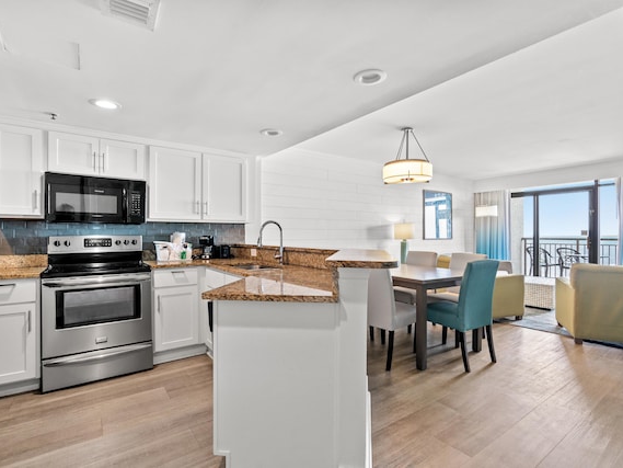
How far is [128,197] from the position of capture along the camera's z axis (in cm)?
305

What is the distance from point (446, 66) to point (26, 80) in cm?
250

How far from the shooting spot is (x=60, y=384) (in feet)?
8.07

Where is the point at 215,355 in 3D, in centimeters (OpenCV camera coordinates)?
(-44, 55, 152)

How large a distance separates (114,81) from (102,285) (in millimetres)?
1521

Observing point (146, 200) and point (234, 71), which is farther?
point (146, 200)

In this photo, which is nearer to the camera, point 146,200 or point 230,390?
point 230,390

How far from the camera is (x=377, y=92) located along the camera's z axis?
2198 mm

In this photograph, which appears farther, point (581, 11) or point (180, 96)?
point (180, 96)

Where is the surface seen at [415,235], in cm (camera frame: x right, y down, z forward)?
(191, 2, 614)

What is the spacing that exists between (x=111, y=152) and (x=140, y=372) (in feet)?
6.37

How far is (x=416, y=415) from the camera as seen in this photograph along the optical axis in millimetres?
2068

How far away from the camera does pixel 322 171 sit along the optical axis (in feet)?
15.8

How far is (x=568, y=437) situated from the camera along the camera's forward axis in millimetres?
1830

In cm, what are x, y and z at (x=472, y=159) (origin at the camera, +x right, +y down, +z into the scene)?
(250, -116, 520)

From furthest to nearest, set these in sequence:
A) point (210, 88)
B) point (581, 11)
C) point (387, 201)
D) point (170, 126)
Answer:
point (387, 201) → point (170, 126) → point (210, 88) → point (581, 11)

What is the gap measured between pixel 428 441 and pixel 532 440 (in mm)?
565

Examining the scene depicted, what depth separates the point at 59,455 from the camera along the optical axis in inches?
68.0

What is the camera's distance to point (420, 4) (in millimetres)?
1387

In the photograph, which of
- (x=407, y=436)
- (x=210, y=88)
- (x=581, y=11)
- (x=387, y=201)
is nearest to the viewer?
(x=581, y=11)

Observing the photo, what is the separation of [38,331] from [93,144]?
159cm

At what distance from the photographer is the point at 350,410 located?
1434mm

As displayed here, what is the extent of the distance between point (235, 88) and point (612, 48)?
2459 millimetres
